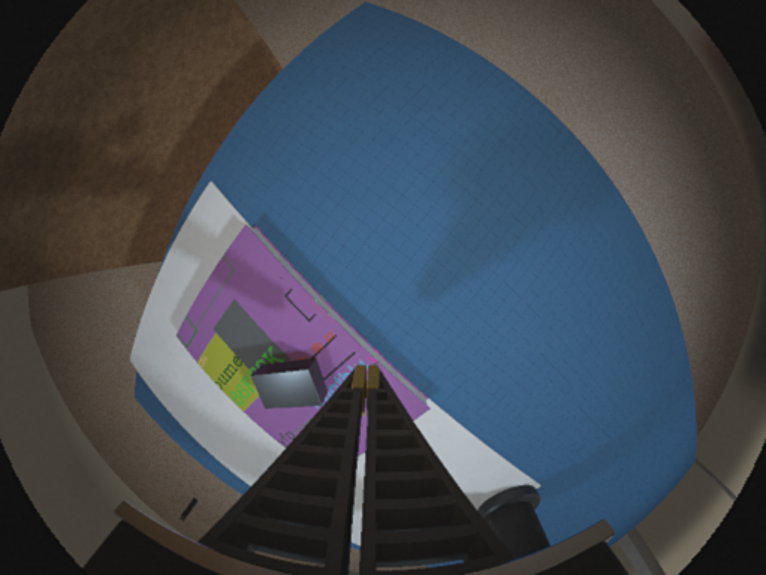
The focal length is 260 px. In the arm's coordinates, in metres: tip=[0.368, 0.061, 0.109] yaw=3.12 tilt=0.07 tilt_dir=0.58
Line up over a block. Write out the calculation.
Block: pixel (290, 384)
Spot straight below the gripper: (376, 334)
Error right in the picture: about -0.059 m
Error up in the picture: about -0.028 m
Picture right, in the arm's axes = (cos(yaw), sin(yaw)) = (cos(3.12), sin(3.12)) = (-1.000, 0.022)
Picture up, in the arm's axes = (-sin(yaw), cos(yaw)) = (-0.022, -1.000)
Move = error right * picture right + error up * picture up = -0.059 * (-1.000, 0.022) + (-0.028) * (-0.022, -1.000) = (0.060, 0.027) m
Target = tip + move = (0.368, 0.061) + (0.060, 0.027) = (0.428, 0.088) m
Length of the move = sqrt(0.060^2 + 0.027^2) = 0.066 m
Lined up before the move (within 0.02 m)? 0.066 >= 0.02, so no
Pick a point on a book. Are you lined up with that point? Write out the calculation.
Book: pixel (273, 330)
Spot straight below the gripper: (376, 334)
Error right in the picture: about -0.079 m
Error up in the picture: about 0.005 m
Picture right, in the arm's axes = (cos(yaw), sin(yaw)) = (cos(3.12), sin(3.12)) = (-1.000, 0.022)
Picture up, in the arm's axes = (-sin(yaw), cos(yaw)) = (-0.022, -1.000)
Move = error right * picture right + error up * picture up = -0.079 * (-1.000, 0.022) + 0.005 * (-0.022, -1.000) = (0.079, -0.007) m
Target = tip + move = (0.368, 0.061) + (0.079, -0.007) = (0.447, 0.054) m
Length of the move = sqrt(0.079^2 + (-0.007)^2) = 0.079 m
Lined up (within 0.02 m)? 0.079 >= 0.02, so no
